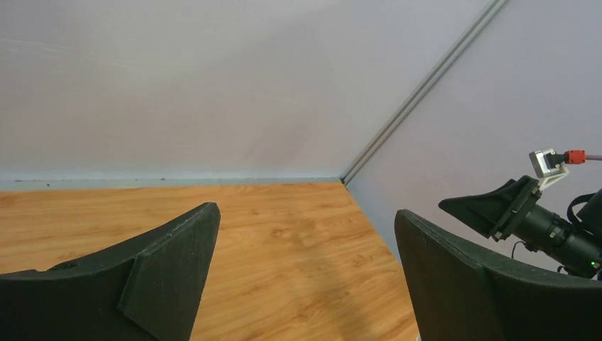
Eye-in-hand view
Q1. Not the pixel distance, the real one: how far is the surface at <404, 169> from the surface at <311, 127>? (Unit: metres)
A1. My estimate is 0.351 metres.

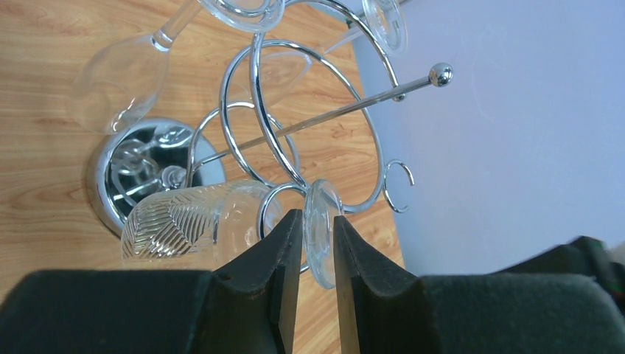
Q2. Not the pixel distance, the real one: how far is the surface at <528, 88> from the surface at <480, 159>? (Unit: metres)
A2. My estimate is 0.171 metres.

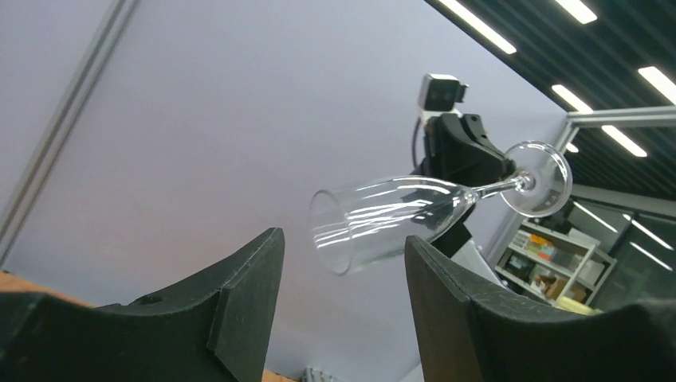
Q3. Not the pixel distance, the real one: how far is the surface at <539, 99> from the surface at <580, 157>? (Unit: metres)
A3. My estimate is 3.783 metres.

